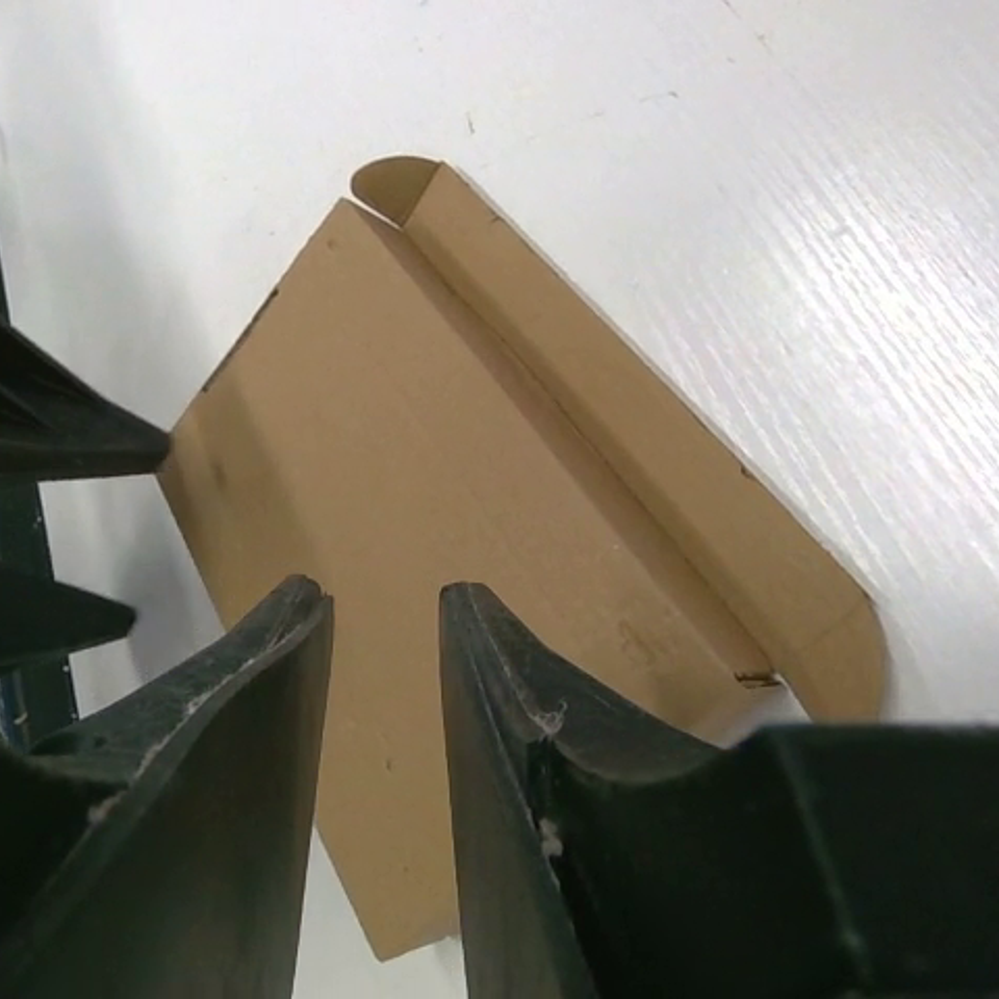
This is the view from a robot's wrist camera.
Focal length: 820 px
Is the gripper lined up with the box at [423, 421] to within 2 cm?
No

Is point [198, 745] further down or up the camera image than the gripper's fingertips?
Down

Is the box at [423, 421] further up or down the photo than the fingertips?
Up

